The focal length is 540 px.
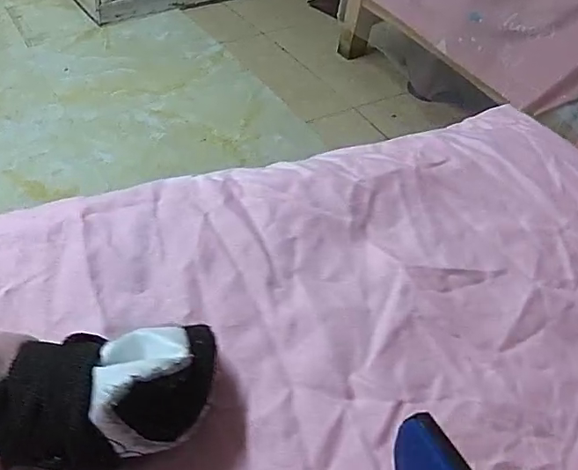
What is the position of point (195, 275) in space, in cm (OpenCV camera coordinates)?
(-3.7, 1.6, 21.1)

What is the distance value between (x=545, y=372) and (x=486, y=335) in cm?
3.2

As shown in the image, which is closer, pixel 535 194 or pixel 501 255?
pixel 501 255

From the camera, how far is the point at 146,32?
1.787 m

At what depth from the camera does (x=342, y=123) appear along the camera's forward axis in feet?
5.145

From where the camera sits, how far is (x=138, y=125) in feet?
4.701

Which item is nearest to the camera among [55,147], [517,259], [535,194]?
[517,259]

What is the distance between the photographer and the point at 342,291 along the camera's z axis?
0.218 meters

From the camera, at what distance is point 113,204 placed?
0.747 feet

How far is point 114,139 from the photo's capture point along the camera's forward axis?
1.384 metres

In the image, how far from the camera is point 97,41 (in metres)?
1.711

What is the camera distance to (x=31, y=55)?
162.5 centimetres

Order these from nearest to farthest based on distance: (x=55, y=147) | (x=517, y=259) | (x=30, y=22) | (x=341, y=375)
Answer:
(x=341, y=375) < (x=517, y=259) < (x=55, y=147) < (x=30, y=22)

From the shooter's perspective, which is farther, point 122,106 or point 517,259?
point 122,106

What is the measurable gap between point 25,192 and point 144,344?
1.226 metres

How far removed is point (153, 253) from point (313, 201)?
7.7 centimetres

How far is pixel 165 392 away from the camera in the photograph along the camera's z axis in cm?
14.6

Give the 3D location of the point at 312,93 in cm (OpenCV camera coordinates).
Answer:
(8.5, -43.7, 164.9)

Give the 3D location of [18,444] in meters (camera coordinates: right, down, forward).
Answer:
(-0.077, 0.061, 0.134)

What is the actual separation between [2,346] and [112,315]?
5.3 centimetres

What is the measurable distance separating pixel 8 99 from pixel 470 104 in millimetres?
1405

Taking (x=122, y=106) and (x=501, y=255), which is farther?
(x=122, y=106)

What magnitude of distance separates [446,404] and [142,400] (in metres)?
0.116
